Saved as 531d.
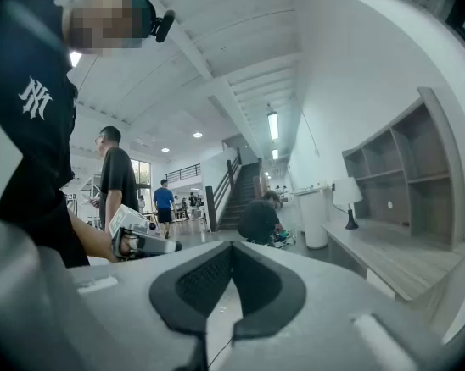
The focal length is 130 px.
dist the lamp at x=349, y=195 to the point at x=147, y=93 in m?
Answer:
2.77 metres
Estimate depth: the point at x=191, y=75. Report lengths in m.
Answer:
1.44 metres
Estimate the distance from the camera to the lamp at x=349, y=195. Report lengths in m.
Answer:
0.69 metres
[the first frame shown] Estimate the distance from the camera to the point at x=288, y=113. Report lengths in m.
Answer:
2.70 metres
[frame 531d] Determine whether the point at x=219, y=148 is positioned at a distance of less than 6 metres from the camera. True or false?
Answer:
true
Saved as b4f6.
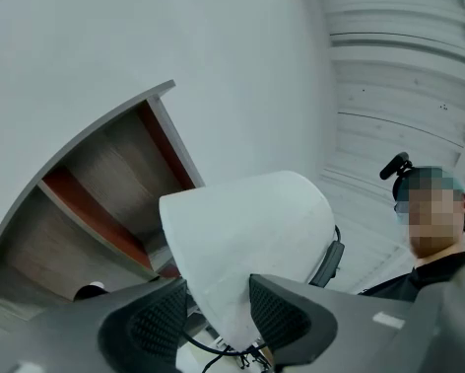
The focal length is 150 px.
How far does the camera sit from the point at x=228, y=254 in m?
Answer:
0.09 metres
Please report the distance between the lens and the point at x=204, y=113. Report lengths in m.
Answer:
0.43 metres
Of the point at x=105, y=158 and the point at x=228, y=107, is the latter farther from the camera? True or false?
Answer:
true
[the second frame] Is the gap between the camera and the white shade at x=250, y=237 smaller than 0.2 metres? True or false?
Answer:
true
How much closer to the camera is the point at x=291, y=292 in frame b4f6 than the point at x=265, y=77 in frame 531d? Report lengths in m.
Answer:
1.61 metres
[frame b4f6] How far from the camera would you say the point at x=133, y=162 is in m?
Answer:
0.33 metres
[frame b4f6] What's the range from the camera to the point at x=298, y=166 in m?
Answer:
0.94 metres
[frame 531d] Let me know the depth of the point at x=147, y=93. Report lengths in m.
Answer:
1.54 metres
